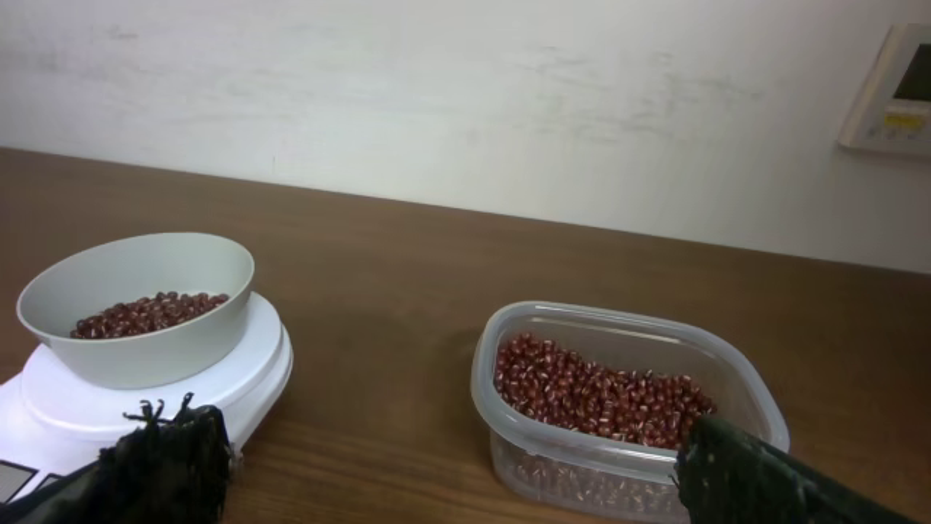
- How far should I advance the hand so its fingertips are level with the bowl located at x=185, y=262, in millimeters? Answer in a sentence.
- Projected onto the approach axis, the distance from the fingertips to the bowl located at x=185, y=262 comes to 230 mm.
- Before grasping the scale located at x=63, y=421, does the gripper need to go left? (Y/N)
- Y.
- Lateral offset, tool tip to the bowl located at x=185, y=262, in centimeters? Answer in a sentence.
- To line the gripper up with the bowl located at x=185, y=262, it needs to move 19.8 cm to the left.
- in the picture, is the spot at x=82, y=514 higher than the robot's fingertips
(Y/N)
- N.
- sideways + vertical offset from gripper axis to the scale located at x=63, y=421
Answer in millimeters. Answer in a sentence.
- The sideways and vertical offset from the gripper's axis to the scale located at x=63, y=421 is 215 mm to the left and 112 mm down.
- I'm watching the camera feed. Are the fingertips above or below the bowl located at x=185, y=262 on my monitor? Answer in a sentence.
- In the frame, the fingertips are below the bowl located at x=185, y=262.
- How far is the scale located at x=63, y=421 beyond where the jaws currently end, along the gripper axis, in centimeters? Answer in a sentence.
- Counting only the direction the gripper points, the scale located at x=63, y=421 is ahead of the jaw tips by 12.0 cm.
